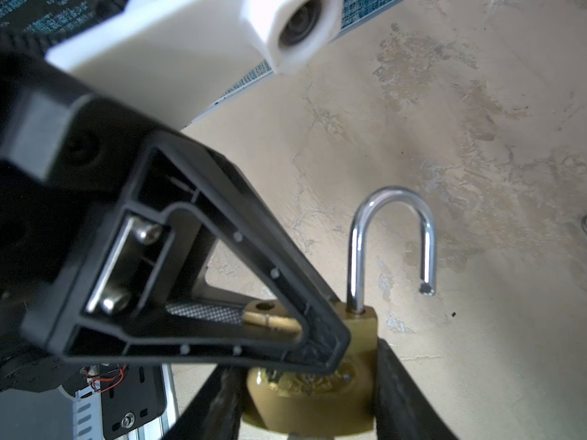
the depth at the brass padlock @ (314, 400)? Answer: 81 millimetres
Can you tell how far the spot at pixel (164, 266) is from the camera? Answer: 79 millimetres
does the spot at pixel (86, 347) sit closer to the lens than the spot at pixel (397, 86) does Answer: Yes
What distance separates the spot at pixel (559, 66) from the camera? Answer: 263 millimetres
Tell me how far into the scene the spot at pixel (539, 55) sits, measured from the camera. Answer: 274 millimetres
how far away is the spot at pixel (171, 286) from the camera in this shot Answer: 87 millimetres
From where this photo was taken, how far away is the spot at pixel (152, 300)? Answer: 81 millimetres
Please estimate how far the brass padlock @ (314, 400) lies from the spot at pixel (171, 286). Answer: 59 millimetres
